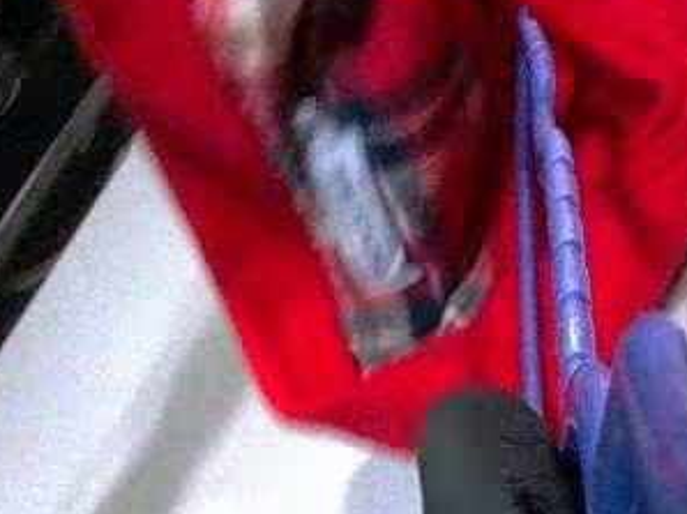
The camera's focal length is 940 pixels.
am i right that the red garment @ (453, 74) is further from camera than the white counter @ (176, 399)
No.

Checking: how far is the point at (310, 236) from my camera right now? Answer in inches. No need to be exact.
Around 11 inches.

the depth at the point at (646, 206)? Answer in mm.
Around 230 millimetres.

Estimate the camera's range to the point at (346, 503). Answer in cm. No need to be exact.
Around 28 centimetres.

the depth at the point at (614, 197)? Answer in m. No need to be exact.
Around 0.24 metres.

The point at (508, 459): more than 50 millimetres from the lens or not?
Yes.

